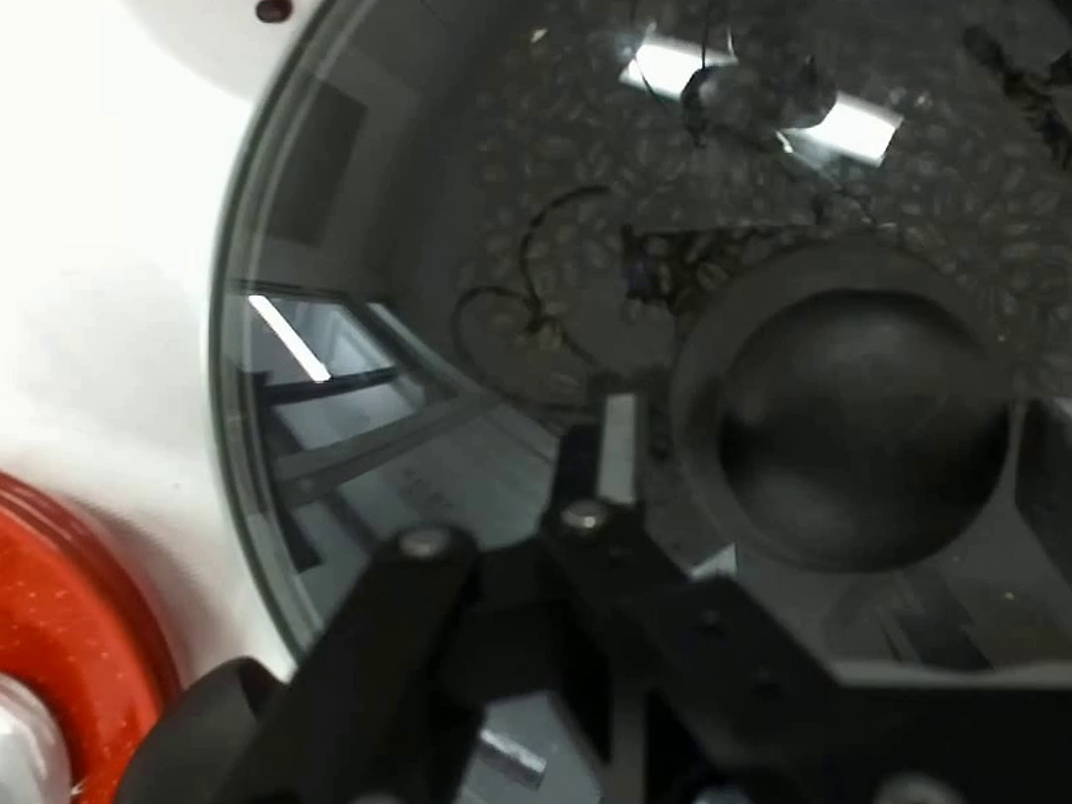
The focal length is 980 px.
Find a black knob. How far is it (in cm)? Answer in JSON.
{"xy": [867, 433], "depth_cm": 15.8}
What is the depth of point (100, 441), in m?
0.311
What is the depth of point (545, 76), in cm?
26.7
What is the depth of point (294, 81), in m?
0.190
